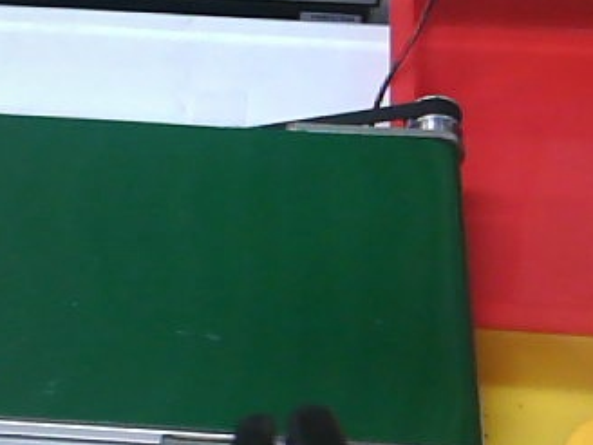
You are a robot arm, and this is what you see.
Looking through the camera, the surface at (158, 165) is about 388 millimetres away.
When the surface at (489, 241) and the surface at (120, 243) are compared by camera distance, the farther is the surface at (489, 241).
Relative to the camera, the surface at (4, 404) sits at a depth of 314 millimetres.
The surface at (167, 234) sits 364 millimetres from the camera.
